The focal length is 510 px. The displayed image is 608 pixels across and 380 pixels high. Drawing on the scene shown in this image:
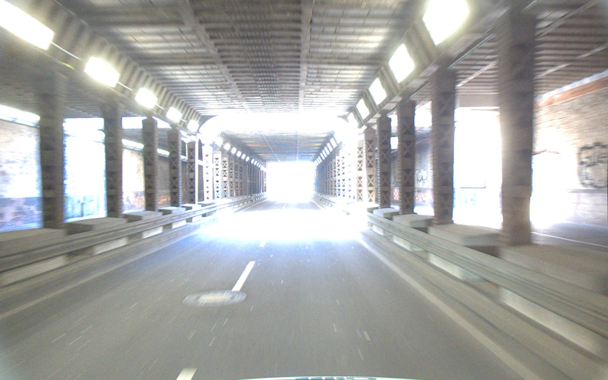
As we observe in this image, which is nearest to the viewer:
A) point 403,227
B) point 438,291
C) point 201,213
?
point 438,291

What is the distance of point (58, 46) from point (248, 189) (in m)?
40.6

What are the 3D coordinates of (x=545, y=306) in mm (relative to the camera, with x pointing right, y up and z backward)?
(2397, -1152, -5191)

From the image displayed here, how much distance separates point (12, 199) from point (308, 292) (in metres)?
16.3

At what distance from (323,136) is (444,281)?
2742cm

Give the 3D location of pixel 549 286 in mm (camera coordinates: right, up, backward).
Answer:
(2375, -935, -5047)

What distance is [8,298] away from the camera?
689 cm

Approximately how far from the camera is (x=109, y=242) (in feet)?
37.5

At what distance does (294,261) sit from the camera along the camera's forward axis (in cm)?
1089

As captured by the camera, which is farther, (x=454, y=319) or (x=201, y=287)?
(x=201, y=287)

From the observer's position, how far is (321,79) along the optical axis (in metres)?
16.1

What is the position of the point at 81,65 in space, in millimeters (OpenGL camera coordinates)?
(-4915, 2505, -11041)

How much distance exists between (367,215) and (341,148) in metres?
12.9

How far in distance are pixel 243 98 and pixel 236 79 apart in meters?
2.99

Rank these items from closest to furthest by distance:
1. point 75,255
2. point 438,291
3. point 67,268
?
point 438,291, point 67,268, point 75,255

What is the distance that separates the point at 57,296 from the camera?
7.80 meters

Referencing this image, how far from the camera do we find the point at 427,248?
9.34 meters

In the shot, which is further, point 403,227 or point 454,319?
point 403,227

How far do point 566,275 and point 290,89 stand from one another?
1396 centimetres

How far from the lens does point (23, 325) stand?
239 inches

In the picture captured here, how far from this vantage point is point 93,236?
10466 millimetres

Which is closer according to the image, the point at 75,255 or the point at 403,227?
the point at 75,255

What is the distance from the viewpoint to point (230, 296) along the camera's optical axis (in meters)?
7.43
